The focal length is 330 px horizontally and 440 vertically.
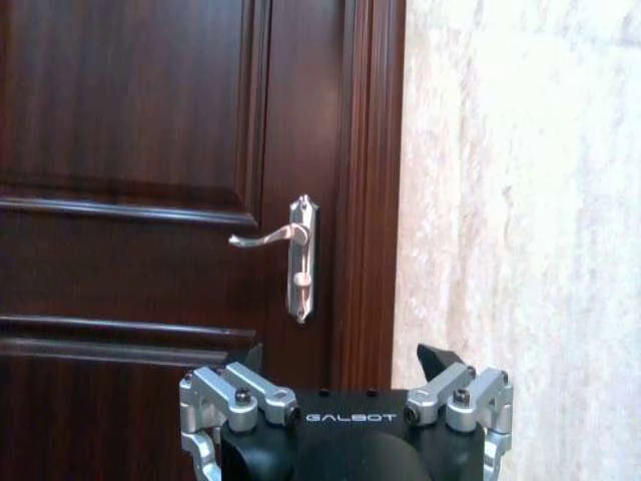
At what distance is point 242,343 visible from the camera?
518 mm

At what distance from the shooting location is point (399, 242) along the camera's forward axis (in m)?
0.422

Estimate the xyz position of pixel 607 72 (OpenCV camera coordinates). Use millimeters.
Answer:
(373, -170, 422)

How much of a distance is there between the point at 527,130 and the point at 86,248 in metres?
0.655

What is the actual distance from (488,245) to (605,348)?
18.6 centimetres

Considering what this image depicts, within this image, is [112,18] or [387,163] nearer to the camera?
[387,163]

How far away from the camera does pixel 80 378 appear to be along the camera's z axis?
506 mm

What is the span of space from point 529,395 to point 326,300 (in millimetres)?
292

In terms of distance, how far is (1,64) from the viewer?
0.499 meters

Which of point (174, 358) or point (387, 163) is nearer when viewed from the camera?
point (387, 163)

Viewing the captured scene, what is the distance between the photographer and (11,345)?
49.6 cm

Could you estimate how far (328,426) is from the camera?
126mm

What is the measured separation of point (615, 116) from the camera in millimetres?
422

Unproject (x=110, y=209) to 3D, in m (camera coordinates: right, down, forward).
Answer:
(-0.336, -0.042, 0.508)

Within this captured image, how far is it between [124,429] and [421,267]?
0.495 m

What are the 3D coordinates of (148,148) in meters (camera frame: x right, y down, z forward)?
(-0.275, -0.114, 0.507)

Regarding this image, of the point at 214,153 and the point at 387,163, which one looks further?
the point at 214,153

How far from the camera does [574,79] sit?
1.386ft

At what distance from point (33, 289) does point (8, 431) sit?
0.170 metres

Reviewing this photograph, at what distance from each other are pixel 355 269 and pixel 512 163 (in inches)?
9.18

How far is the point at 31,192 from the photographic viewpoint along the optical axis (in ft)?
1.637
